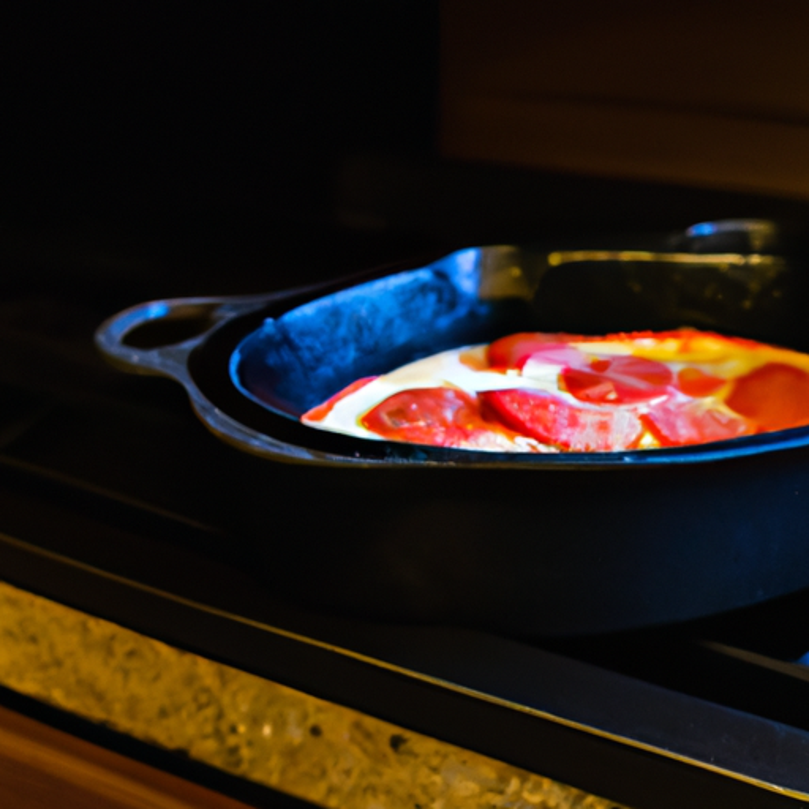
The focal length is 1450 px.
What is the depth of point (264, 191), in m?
0.612
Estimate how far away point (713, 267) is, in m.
0.551
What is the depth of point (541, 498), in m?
0.385
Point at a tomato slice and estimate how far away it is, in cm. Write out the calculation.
Position in the image: (564, 421)
Endpoints: (479, 397), (640, 436)
Size in pixels = sqrt((640 - 479)**2 + (436 - 397)**2) = 166 px
Actual size ~ 5.2 cm
Distance = focal length * actual size / size in pixels = 1450 * 5.2 / 166 = 45.4 cm
